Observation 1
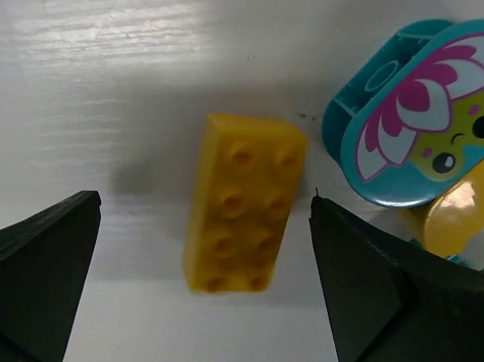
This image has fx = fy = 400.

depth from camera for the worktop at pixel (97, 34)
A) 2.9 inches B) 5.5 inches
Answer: B
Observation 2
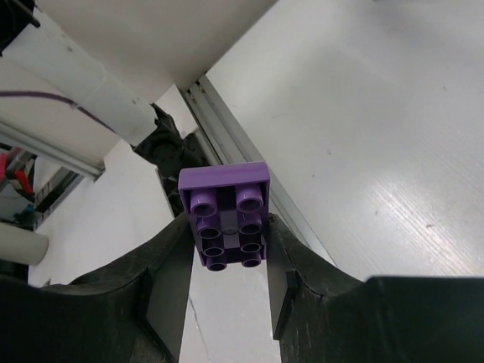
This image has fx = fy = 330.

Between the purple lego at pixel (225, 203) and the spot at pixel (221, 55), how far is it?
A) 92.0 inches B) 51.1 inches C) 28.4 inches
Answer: C
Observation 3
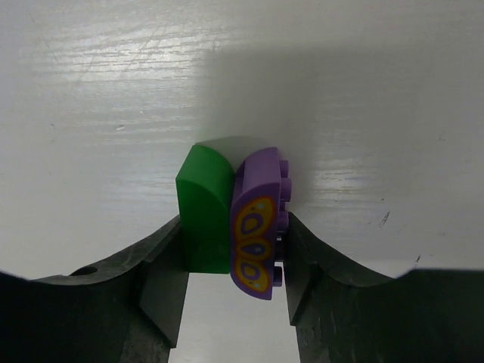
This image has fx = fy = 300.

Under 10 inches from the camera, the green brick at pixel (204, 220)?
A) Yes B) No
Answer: A
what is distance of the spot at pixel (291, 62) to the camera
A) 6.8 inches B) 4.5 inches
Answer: B
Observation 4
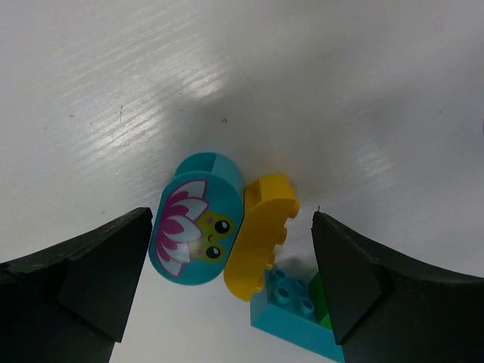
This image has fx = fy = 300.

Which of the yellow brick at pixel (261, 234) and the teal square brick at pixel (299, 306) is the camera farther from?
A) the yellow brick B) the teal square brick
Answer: B
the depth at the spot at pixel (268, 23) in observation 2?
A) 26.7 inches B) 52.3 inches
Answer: A
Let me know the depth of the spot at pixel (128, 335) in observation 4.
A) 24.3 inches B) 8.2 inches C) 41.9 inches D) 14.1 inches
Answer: B
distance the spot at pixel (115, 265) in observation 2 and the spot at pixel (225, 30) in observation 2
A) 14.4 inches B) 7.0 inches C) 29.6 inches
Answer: C
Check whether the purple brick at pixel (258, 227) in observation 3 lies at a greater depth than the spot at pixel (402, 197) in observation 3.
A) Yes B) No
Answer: B
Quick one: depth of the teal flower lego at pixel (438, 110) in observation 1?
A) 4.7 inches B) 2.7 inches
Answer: A
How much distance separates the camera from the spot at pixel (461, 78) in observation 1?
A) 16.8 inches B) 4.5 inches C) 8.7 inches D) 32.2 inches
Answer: B
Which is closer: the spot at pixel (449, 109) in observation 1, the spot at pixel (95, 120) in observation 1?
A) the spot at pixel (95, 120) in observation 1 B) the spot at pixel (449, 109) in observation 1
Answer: B
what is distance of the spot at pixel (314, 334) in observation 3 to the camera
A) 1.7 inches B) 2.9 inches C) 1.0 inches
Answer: B
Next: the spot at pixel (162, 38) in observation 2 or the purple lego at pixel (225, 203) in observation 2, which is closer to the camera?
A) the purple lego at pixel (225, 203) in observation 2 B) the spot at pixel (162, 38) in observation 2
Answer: A
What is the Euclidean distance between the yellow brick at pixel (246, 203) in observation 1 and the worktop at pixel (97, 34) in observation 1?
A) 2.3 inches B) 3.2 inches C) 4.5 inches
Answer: B
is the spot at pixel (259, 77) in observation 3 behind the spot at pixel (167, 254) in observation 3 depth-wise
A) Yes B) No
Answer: A
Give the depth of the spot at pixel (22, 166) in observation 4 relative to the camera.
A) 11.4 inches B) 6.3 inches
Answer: B
